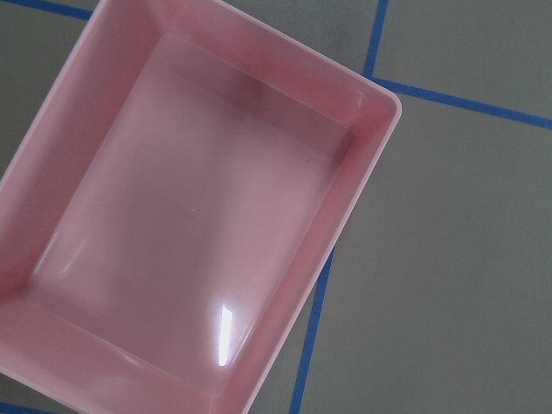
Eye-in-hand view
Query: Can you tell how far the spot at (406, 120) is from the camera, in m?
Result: I'd say 0.413 m.
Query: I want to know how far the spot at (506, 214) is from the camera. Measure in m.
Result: Close to 0.413 m.
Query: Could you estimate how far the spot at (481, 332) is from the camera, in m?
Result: The camera is 0.409 m from the spot at (481, 332).
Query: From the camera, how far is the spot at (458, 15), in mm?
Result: Approximately 418 mm.
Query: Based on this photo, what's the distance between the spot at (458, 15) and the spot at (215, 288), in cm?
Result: Estimated: 37.6 cm.
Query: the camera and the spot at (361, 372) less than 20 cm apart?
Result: no
